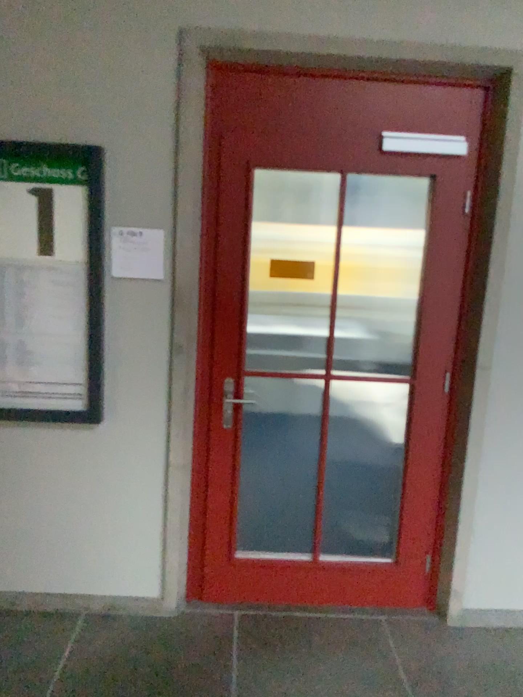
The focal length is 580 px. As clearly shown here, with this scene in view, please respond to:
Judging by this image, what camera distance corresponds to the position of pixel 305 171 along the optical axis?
2.37 metres

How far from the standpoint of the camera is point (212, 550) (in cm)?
263

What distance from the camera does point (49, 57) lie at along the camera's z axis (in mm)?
2223

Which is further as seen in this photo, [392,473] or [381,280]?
[392,473]

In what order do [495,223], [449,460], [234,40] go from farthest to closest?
[449,460]
[495,223]
[234,40]

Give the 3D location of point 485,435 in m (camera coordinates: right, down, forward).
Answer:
(0.97, 0.41, 2.48)

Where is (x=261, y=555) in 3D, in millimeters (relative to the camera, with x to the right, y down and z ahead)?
(5, 987, 2645)

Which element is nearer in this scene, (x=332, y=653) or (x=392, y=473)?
(x=332, y=653)

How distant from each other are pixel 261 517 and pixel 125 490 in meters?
0.62

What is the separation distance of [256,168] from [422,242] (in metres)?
0.76

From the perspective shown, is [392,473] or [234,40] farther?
[392,473]

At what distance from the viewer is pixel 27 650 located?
2293 mm

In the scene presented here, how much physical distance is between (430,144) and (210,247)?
101 centimetres

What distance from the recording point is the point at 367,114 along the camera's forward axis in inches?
93.3

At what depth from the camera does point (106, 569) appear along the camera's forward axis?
2.57 m

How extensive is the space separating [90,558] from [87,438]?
55 cm

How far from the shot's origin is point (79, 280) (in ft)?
7.74

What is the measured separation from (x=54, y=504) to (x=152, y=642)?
72 centimetres

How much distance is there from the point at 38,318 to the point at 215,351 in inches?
29.4

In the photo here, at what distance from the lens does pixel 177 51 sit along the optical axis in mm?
2217

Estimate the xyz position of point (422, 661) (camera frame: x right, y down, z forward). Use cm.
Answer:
(66, 132, 236)

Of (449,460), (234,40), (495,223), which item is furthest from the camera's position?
(449,460)

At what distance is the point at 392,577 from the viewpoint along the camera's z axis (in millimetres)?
2688
